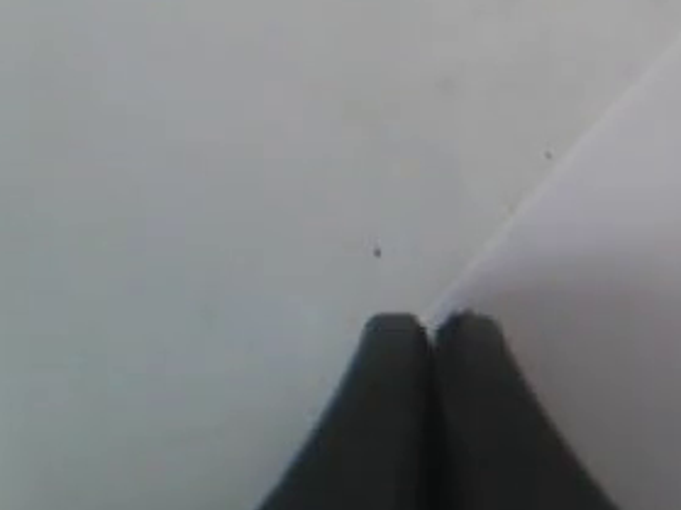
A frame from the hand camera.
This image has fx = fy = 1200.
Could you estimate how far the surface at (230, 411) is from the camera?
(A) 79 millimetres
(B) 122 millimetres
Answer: (B) 122 millimetres
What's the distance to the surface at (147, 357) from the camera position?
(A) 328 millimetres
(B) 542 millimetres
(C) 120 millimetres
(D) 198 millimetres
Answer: (C) 120 millimetres
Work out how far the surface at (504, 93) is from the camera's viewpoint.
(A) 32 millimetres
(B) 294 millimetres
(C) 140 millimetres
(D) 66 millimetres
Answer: (C) 140 millimetres
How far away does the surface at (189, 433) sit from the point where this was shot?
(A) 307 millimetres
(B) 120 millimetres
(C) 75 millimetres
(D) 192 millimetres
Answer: (B) 120 millimetres
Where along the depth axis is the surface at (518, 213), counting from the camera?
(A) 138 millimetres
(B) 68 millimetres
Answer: (A) 138 millimetres
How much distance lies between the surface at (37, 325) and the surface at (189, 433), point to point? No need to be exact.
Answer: 18 millimetres
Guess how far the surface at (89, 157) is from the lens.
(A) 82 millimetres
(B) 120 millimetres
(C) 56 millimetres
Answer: (B) 120 millimetres
